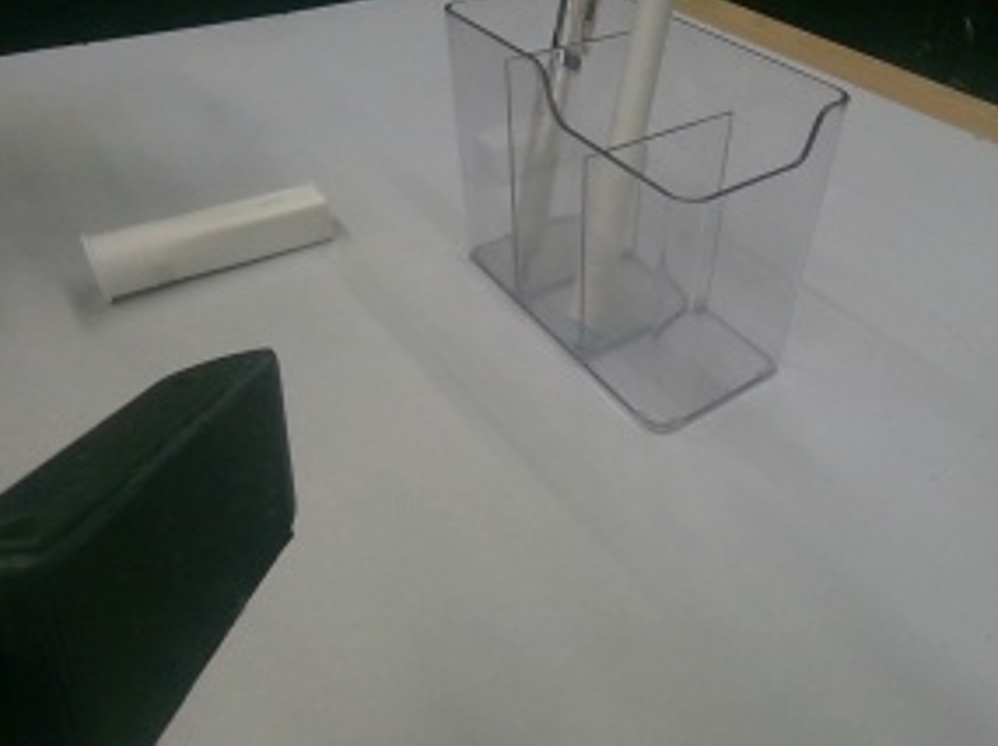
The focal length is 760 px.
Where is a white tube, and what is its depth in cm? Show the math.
Position in the image: (155, 253)
Edges: (203, 212), (216, 266)
Apparent span = √((216 - 203)² + (266 - 212)²) = 56 px
True span ≈ 2.2 cm
Distance = focal length · true span / apparent span = 760 · 2.2 / 56 = 29.9 cm
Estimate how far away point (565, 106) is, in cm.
26.0
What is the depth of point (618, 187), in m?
0.208
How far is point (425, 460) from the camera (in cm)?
23.5
